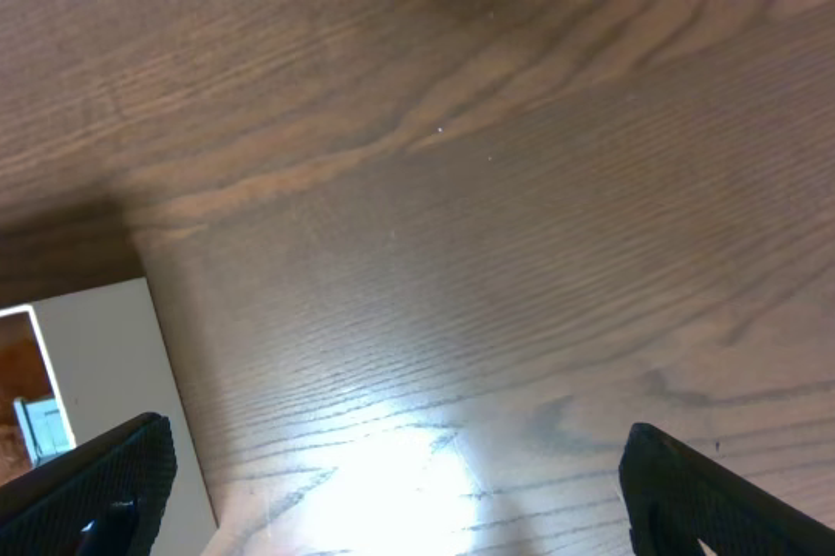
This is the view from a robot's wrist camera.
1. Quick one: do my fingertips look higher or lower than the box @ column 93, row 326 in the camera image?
lower
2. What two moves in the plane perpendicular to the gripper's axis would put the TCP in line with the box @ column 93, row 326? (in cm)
left by 17.3 and down by 7.6
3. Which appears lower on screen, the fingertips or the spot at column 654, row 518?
the spot at column 654, row 518
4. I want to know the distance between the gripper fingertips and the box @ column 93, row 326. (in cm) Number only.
26.0
